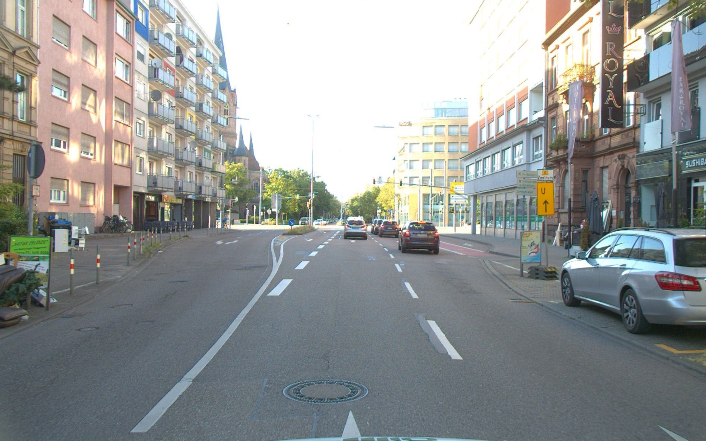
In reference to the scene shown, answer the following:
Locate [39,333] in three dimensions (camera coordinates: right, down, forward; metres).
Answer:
(-4.66, 1.62, 8.66)

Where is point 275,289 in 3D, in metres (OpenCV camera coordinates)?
(-1.82, 1.52, 13.02)

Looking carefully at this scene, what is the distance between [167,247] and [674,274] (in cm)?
2717

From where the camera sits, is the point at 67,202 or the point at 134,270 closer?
the point at 134,270

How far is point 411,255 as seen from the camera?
81.9ft

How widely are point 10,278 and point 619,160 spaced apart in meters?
27.4

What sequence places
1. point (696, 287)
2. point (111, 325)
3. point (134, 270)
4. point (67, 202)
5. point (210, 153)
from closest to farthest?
point (696, 287) < point (111, 325) < point (134, 270) < point (67, 202) < point (210, 153)

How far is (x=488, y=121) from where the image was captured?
57404 millimetres

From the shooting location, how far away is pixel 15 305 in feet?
32.1

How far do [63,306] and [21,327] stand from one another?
222 centimetres

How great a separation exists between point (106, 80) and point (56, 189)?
9.84m

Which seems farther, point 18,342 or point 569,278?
point 569,278

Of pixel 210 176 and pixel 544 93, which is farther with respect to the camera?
pixel 210 176

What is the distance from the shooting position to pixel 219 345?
24.2 ft

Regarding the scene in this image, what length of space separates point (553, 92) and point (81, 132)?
30192mm

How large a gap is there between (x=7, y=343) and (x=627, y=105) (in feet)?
94.3

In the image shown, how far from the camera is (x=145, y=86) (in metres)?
47.5

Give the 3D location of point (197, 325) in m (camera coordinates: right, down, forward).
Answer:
(-2.40, 1.54, 8.87)

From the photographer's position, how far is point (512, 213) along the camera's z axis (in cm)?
4891

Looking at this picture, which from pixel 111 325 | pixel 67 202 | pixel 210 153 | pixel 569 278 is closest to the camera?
pixel 111 325

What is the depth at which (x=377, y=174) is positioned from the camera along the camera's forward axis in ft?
242

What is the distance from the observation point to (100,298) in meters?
12.5

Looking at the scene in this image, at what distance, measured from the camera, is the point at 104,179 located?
132 feet
